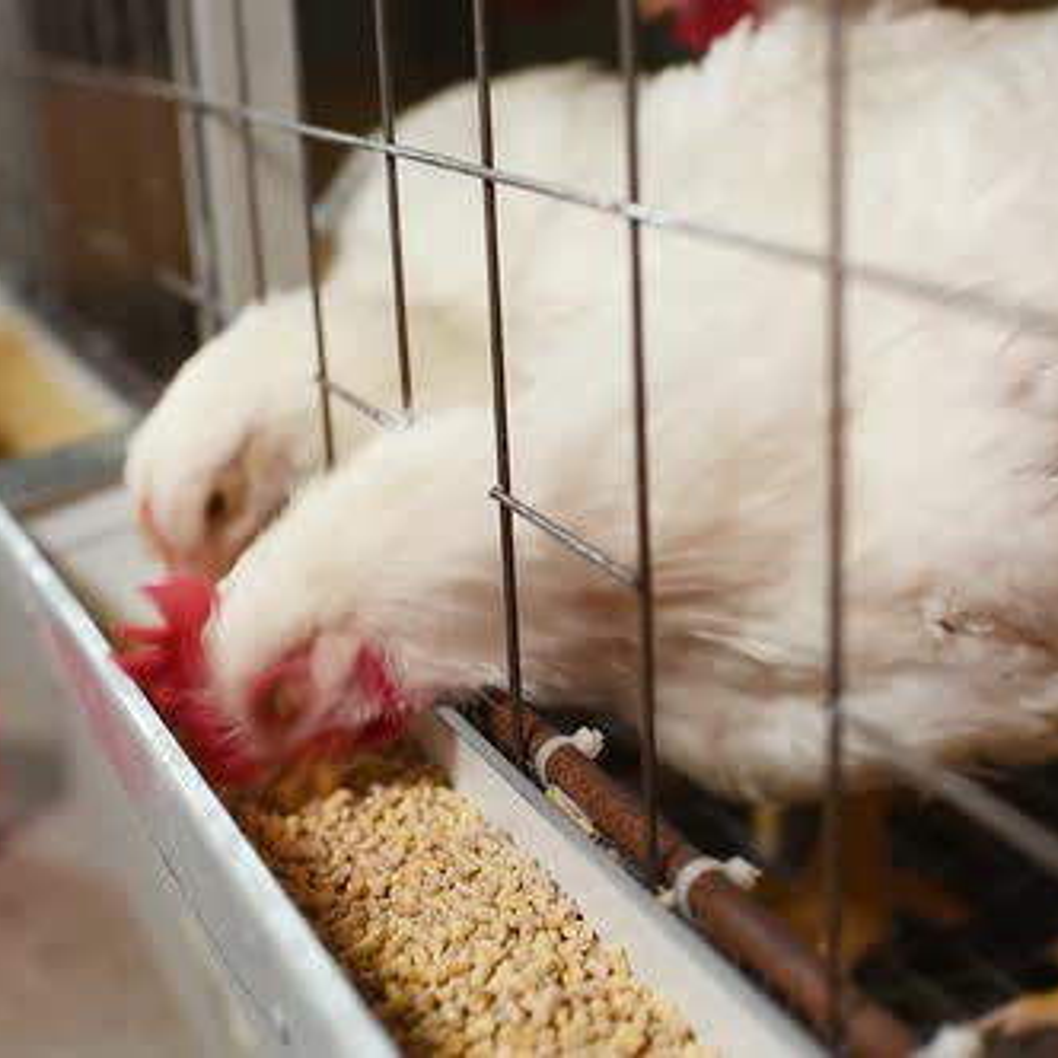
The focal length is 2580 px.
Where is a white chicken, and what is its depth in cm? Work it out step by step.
Position in the image: (272, 345)
Endpoints: (151, 543), (603, 78)
Apparent size = sqrt((603 - 151)**2 + (543 - 78)**2) = 648 px
True size ~ 23.0 cm
Depth = focal length * true size / apparent size = 2580 * 23.0 / 648 = 91.6 cm
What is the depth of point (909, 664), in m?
0.757
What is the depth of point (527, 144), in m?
0.959
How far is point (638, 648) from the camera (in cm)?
77.8
